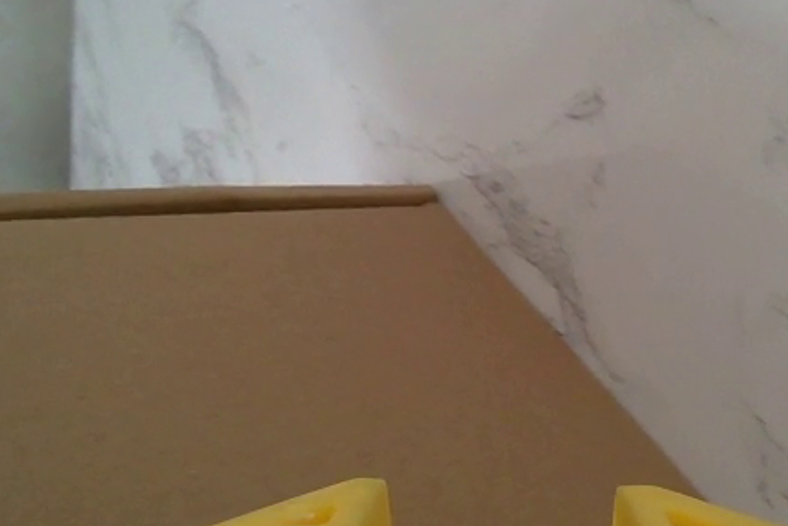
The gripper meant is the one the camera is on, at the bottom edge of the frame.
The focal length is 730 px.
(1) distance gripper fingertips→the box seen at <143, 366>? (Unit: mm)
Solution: 90
